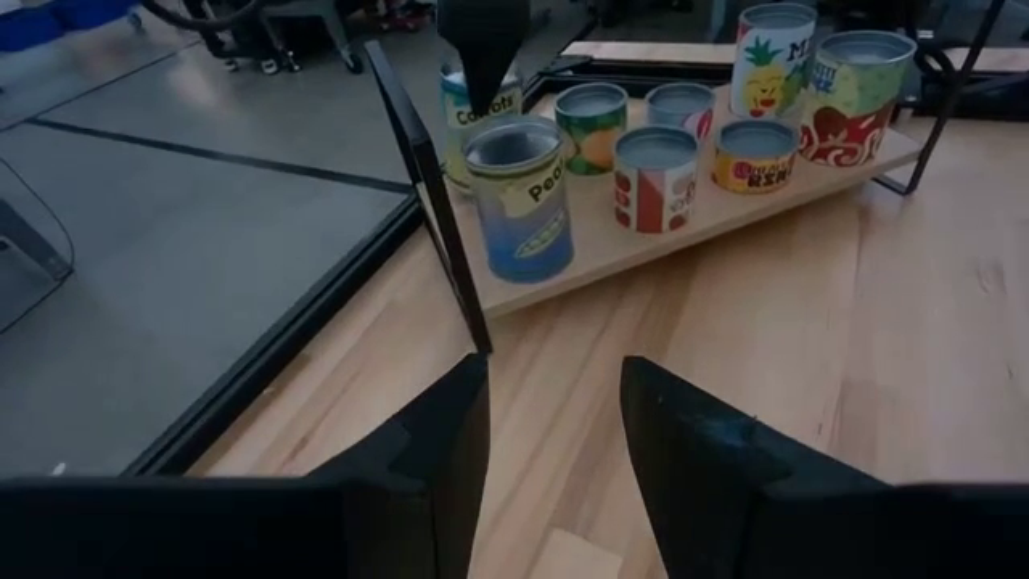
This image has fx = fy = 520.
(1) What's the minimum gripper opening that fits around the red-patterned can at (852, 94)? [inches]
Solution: I'd say 2.4 in.
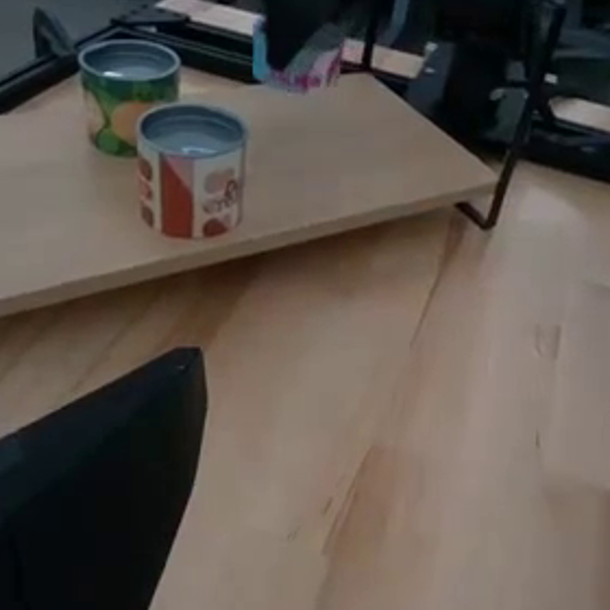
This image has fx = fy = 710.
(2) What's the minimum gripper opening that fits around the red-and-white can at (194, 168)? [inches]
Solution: I'd say 2.3 in.
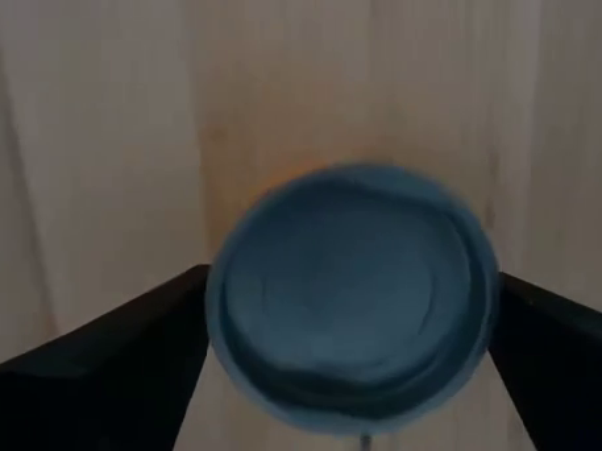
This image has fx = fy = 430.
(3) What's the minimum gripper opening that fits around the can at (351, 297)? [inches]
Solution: I'd say 2.4 in.
